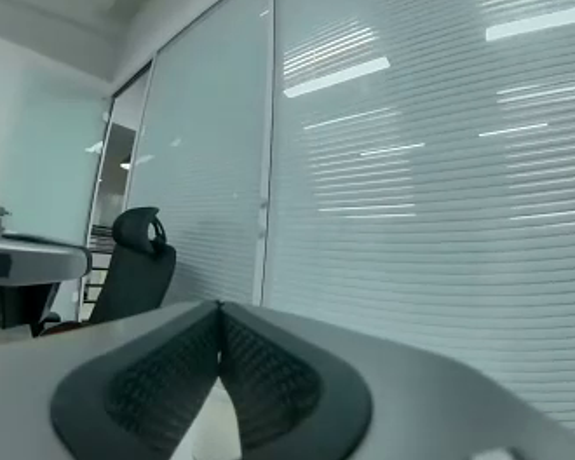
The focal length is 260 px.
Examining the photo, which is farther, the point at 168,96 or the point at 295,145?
the point at 168,96

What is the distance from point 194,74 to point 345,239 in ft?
3.89

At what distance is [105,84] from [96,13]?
939mm

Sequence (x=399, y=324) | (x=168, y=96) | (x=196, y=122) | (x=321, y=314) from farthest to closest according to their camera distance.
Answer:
1. (x=168, y=96)
2. (x=196, y=122)
3. (x=321, y=314)
4. (x=399, y=324)

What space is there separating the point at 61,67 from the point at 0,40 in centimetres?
66.5

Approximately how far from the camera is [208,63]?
1.15 metres

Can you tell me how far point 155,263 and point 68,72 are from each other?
8.050 feet

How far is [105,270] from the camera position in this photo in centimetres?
218.7

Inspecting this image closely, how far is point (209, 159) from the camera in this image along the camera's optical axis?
1.06 metres

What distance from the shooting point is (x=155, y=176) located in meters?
1.30

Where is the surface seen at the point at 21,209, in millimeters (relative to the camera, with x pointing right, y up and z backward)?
(-2189, 56, -1519)

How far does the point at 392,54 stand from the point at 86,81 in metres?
2.75

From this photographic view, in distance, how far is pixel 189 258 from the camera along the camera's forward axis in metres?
1.07

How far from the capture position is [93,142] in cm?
198.9

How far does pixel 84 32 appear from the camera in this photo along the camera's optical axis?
1708 mm

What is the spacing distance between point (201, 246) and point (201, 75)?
0.89 m

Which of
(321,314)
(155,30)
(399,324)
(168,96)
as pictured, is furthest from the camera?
(155,30)

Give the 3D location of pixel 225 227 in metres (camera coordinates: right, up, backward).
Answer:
(-0.226, 0.006, -0.965)

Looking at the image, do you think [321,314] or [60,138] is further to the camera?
[60,138]

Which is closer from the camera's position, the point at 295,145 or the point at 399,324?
the point at 399,324

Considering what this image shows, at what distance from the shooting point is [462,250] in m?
0.57

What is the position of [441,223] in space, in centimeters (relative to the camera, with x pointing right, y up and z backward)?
(35.7, 0.4, -60.2)

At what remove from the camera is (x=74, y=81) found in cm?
173.2
